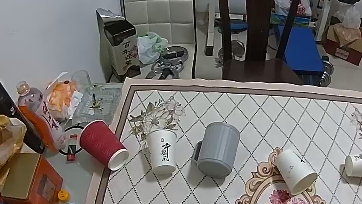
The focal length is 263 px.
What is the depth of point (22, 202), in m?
0.458
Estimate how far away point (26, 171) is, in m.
0.482
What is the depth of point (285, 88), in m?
0.768
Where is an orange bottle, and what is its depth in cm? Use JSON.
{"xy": [40, 112], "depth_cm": 54.3}
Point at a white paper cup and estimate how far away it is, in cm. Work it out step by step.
Location: (162, 151)
Edge pixels: (159, 175), (161, 129)
Size in pixels = √((161 − 159)² + (175 − 129)²) = 46 px
True size ≈ 10.7 cm
Depth = focal length × true size ÷ size in pixels = 263 × 10.7 ÷ 46 = 61.2 cm
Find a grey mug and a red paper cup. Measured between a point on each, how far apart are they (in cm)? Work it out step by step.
Grey mug: at (218, 149), depth ≈ 55.4 cm
Red paper cup: at (102, 145), depth ≈ 58.1 cm
Gap in the image plane ≈ 26.2 cm
Depth gap = 58.1 − 55.4 = 2.7 cm
Straight-line distance = √(gap in the image plane² + depth gap²) = √(26.2² + 2.7²) = 26.3 cm
